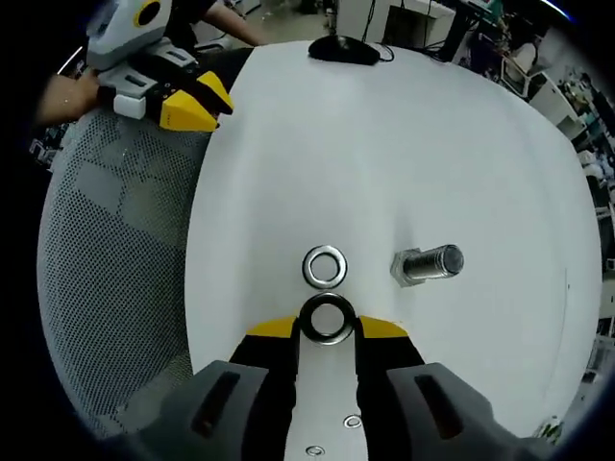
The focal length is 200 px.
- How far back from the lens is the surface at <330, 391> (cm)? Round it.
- About 13 cm.
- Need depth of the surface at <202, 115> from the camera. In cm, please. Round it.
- I'd estimate 11 cm.
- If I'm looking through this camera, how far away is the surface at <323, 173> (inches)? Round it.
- I'd estimate 7 in.
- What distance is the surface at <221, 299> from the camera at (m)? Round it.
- 0.16 m.
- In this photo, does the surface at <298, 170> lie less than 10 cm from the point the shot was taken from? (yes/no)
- no
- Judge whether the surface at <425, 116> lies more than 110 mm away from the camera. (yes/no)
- yes
